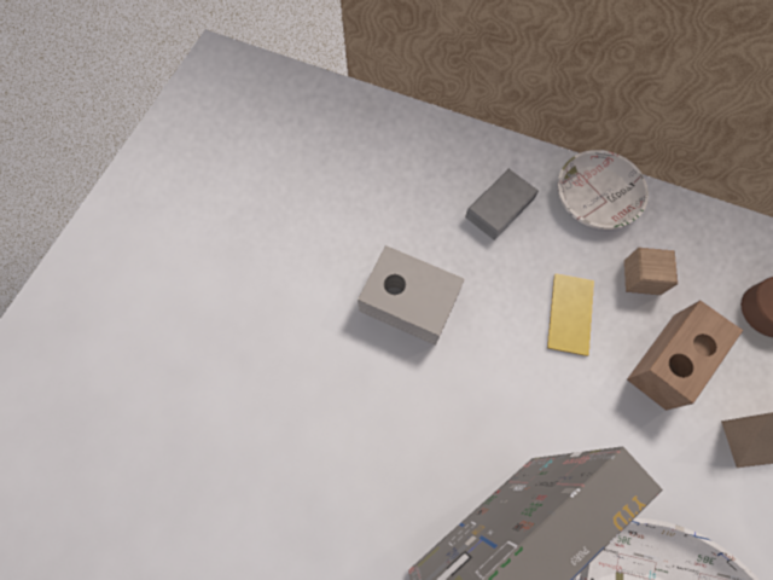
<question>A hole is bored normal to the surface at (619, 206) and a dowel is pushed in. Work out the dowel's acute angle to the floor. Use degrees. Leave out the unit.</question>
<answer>90</answer>
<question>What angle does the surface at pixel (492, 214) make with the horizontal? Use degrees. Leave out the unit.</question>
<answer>0</answer>
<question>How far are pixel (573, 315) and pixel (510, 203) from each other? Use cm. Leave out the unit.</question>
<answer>11</answer>
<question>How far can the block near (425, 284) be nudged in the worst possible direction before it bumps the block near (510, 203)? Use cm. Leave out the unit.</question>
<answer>6</answer>
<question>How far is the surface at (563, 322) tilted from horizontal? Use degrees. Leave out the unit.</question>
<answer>0</answer>
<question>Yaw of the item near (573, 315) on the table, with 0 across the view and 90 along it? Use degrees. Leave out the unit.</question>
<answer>78</answer>
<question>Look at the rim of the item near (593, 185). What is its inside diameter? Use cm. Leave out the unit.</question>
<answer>7</answer>
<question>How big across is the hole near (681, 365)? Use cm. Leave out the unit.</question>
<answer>2</answer>
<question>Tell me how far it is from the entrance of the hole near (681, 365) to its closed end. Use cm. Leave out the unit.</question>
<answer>2</answer>
